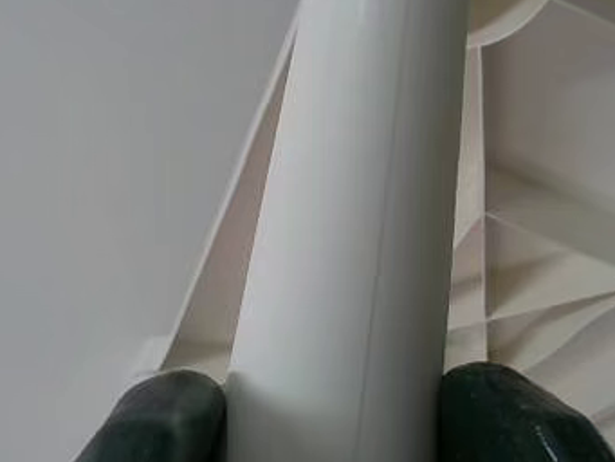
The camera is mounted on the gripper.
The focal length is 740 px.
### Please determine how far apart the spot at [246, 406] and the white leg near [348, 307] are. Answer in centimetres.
~1.8 centimetres

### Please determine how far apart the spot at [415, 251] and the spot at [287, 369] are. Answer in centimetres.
~2.4 centimetres

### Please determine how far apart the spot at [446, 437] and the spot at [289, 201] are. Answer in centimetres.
~3.9 centimetres

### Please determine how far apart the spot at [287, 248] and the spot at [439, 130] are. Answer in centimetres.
~2.9 centimetres

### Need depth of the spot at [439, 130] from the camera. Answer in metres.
~0.110 metres

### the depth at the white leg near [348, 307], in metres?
~0.094 metres

